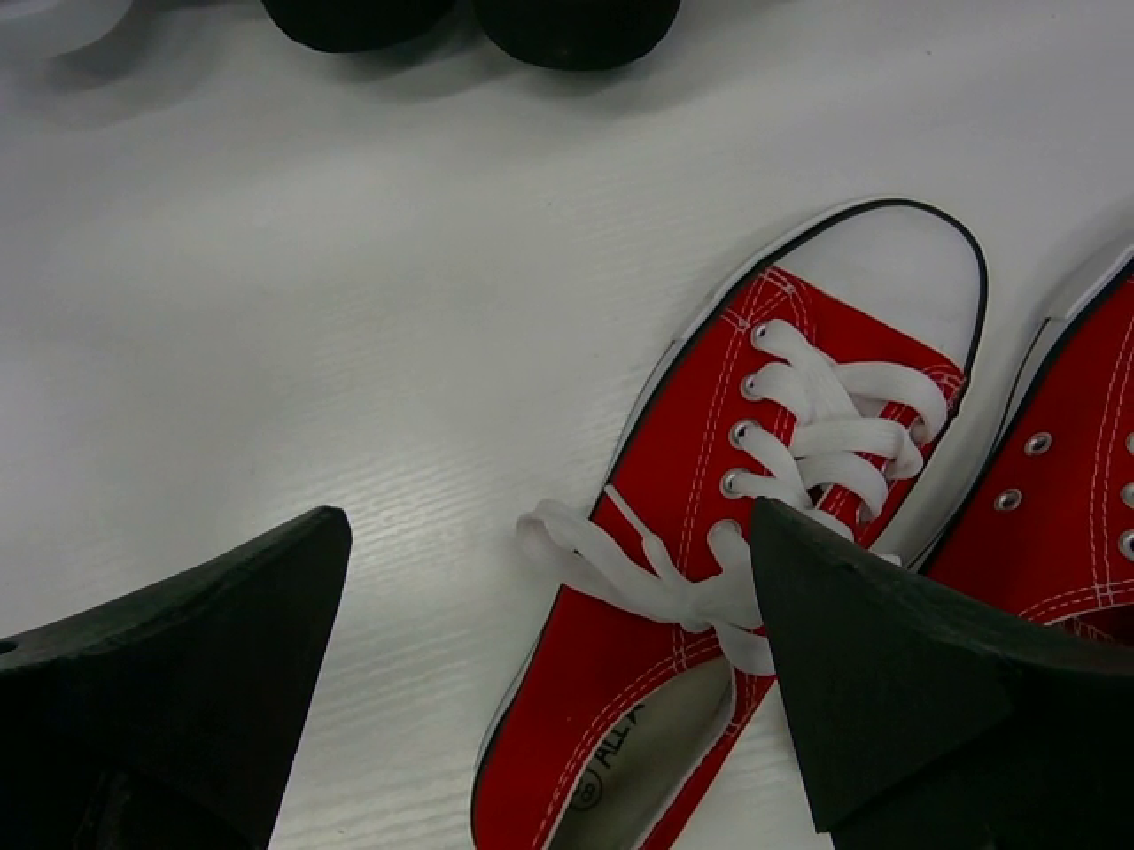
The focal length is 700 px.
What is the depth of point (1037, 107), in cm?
26.1
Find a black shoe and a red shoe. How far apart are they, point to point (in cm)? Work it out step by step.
Black shoe: pixel (553, 34), depth ~ 22.1 cm
Red shoe: pixel (644, 680), depth ~ 18.3 cm
Offset in the image plane ~ 19.3 cm
Depth offset = 22.1 - 18.3 = 3.8 cm
Straight-line distance = sqrt(offset in the image plane**2 + depth offset**2) = sqrt(19.3**2 + 3.8**2) = 19.7 cm
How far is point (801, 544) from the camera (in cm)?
11.6
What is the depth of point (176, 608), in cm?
9.0
